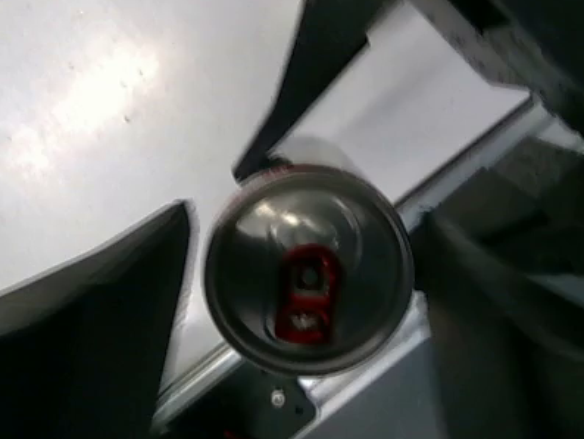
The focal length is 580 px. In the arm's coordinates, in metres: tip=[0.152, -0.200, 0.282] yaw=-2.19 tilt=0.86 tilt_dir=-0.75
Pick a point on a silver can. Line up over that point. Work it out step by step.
Silver can: pixel (306, 267)
Where the gripper would land: (304, 220)
Error right in the image ≈ 0.000 m
Error up in the image ≈ -0.010 m
Image right, in the arm's axes = (cos(yaw), sin(yaw)) = (cos(-2.19), sin(-2.19)) = (-0.580, -0.814)
Image up, in the arm's axes = (-sin(yaw), cos(yaw)) = (0.814, -0.580)
Move = error right × image right + error up × image up = 0.000 × (-0.580, -0.814) + (-0.010) × (0.814, -0.580) = (-0.008, 0.006) m
New position = tip + move = (0.152, -0.200) + (-0.008, 0.006) = (0.144, -0.194) m
Length of the move = √((-0.008)² + 0.006²) = 0.010 m
Lined up before the move (within 0.02 m)? 0.010 < 0.02, so yes
